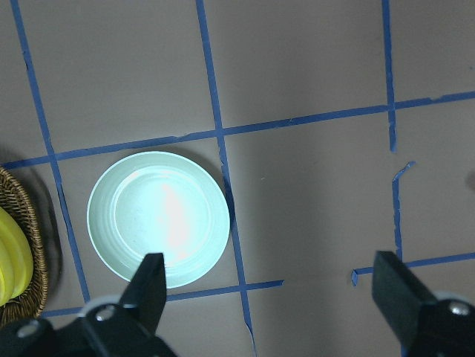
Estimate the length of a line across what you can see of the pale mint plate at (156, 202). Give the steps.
Actual span ≈ 19.6 cm
Opposite edges: (87, 206), (229, 230)
Span in the image = sqrt((229 - 87)^2 + (230 - 206)^2) = 144 px
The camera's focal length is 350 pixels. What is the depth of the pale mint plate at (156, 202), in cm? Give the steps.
Distance from the camera = focal length * actual span / span in the image = 350 * 19.6 / 144 = 47.6 cm
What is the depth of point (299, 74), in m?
0.465
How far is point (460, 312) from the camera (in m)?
0.098
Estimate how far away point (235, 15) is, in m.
0.448
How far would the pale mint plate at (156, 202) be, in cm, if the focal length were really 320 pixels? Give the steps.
Distance from the camera = focal length * actual span / span in the image = 320 * 19.6 / 144 = 43.6 cm
